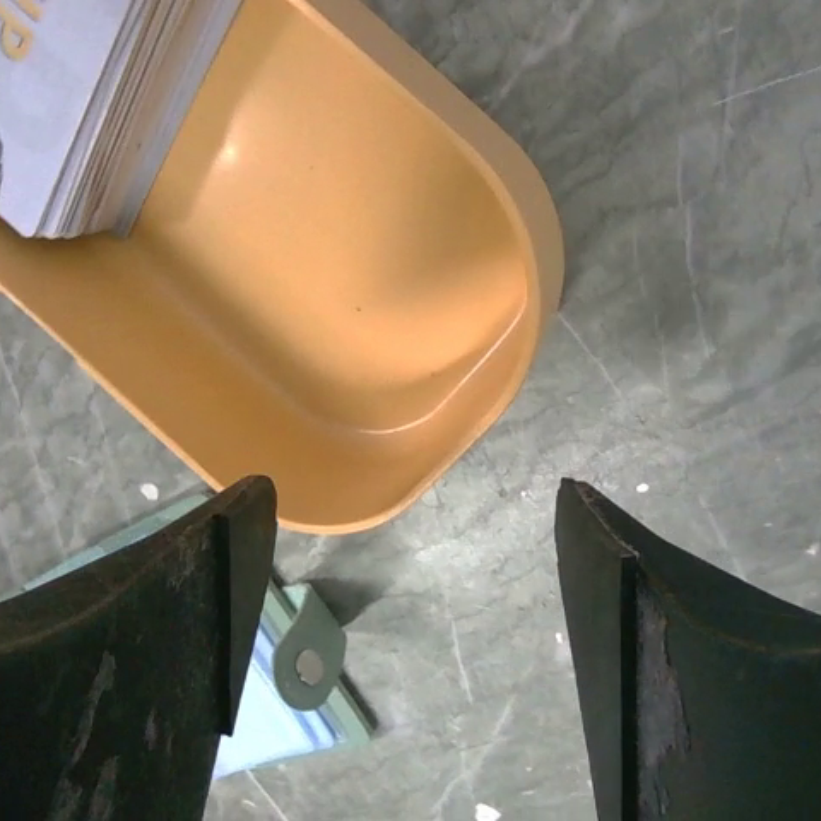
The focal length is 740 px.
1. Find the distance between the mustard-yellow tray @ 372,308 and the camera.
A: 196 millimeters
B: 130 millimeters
A
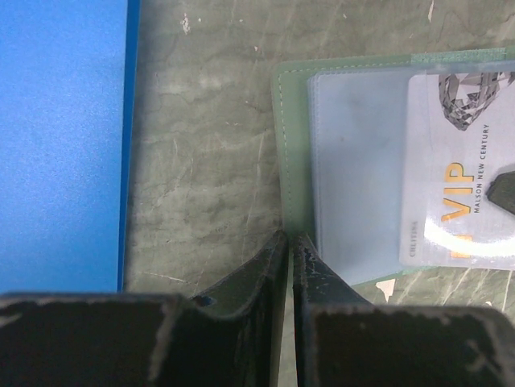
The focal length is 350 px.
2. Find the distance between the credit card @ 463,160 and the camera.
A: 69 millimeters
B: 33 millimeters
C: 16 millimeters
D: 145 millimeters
D
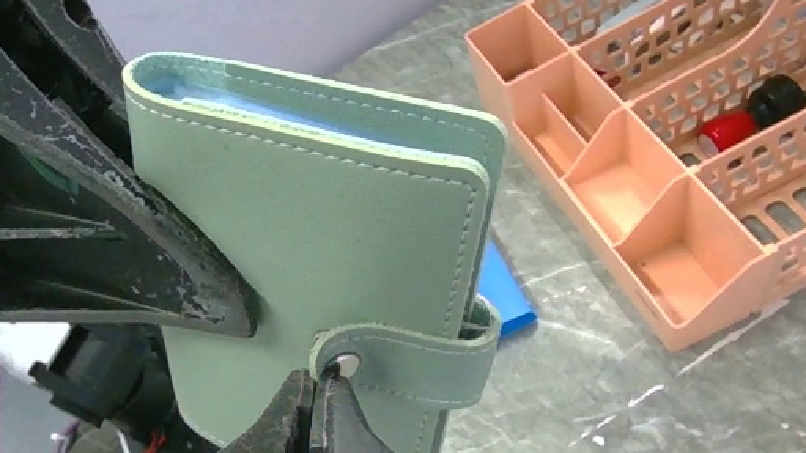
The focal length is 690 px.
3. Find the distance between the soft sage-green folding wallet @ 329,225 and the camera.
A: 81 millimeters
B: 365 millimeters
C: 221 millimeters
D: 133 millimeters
D
